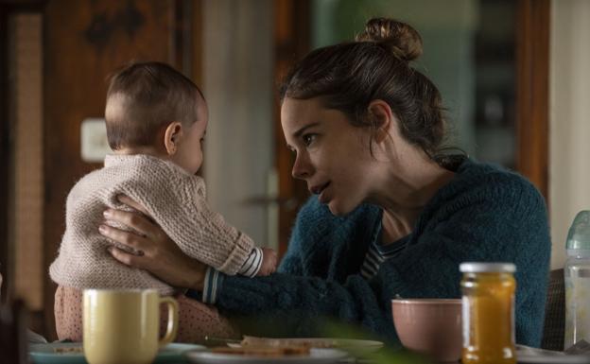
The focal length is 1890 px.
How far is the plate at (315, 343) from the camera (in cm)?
252.8
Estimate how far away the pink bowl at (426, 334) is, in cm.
243.6
